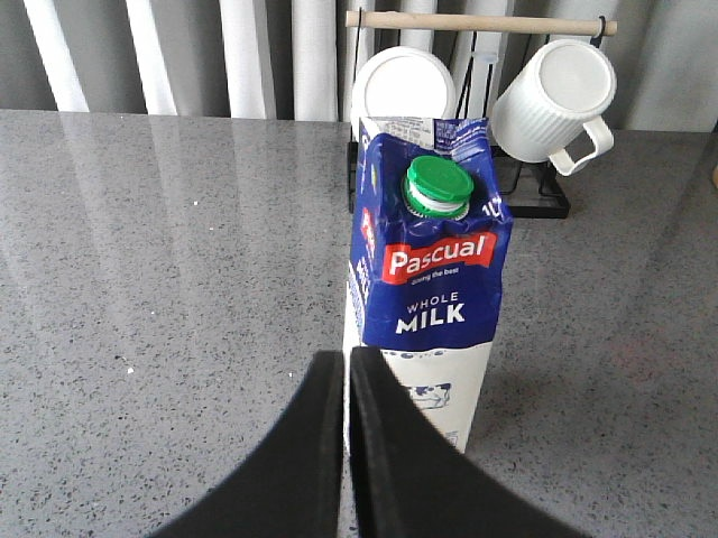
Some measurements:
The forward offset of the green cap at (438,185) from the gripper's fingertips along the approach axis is 13.5 cm.
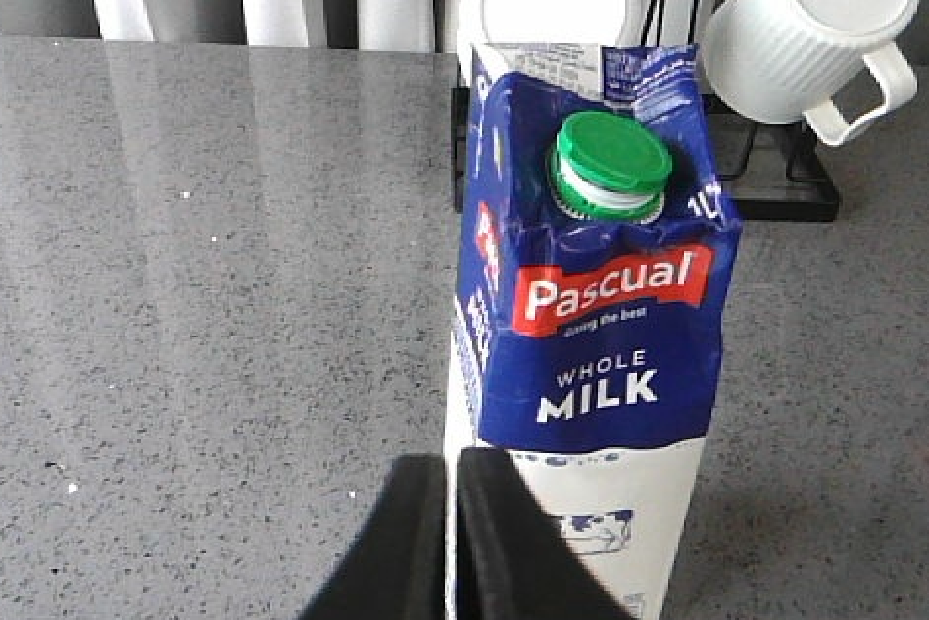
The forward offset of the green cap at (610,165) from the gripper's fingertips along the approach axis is 13.3 cm.
